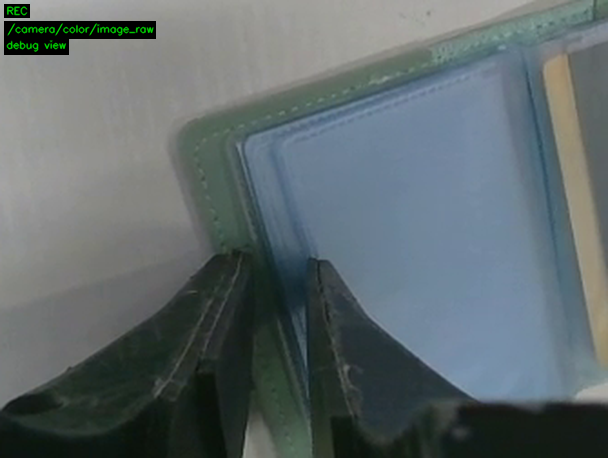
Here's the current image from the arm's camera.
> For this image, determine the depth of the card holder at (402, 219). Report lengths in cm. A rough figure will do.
about 16 cm
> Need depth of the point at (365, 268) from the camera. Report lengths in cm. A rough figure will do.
about 16 cm
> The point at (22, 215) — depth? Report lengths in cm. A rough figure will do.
about 13 cm
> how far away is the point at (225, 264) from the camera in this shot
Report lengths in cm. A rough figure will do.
about 13 cm
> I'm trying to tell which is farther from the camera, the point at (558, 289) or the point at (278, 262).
the point at (558, 289)
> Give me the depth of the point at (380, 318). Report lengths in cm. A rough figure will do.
about 17 cm
